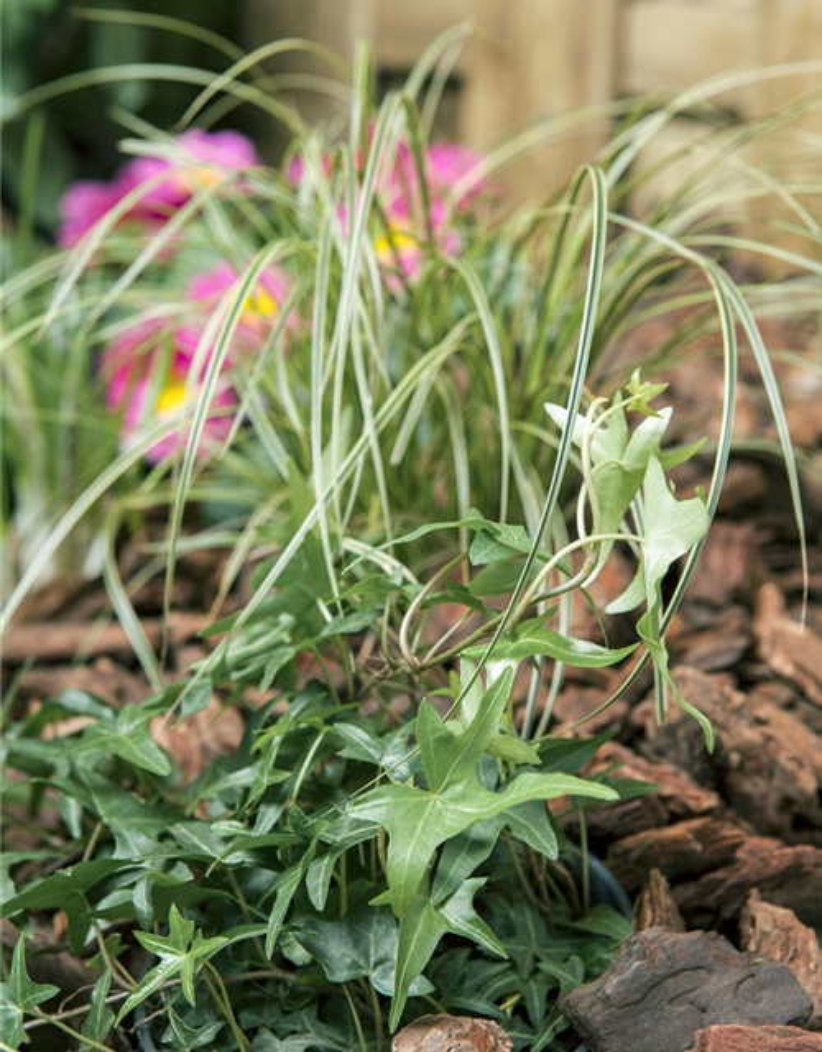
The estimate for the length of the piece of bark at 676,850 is 4.8 cm.
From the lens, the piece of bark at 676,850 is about 54.2 cm away.
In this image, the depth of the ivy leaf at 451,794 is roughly 44.2 cm.
